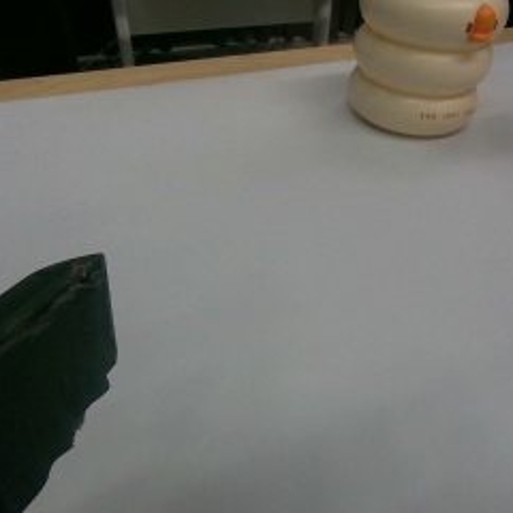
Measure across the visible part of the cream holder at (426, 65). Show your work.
Actual size ≈ 9.7 cm
Opposite edges: (353, 69), (488, 69)
Size in pixels = 488 − 353 = 135 px
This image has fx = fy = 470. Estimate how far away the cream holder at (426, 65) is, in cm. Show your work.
Distance = focal length × actual size / size in pixels = 470 × 9.7 / 135 = 33.8 cm
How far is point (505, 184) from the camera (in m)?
0.314
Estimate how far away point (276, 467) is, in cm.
16.5
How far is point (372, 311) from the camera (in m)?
0.223
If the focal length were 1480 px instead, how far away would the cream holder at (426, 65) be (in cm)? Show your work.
Distance = focal length × actual size / size in pixels = 1480 × 9.7 / 135 = 106.3 cm
